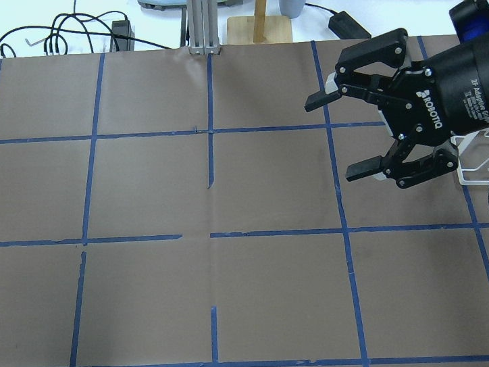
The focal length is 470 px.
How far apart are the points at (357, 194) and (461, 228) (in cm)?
19.4
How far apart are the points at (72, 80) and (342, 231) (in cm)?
67.6
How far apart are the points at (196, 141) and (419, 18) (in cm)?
69.2
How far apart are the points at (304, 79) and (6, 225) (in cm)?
69.2
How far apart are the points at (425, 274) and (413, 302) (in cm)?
6.0
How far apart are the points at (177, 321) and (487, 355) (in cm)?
51.2
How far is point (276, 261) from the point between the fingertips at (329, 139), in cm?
39.2
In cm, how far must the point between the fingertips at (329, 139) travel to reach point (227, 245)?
40.5
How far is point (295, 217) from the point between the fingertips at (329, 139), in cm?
40.6
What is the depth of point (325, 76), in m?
1.027
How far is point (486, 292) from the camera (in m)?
0.811
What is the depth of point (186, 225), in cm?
89.8
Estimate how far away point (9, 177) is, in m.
0.962
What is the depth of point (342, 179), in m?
0.918
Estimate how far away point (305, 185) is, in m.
0.914
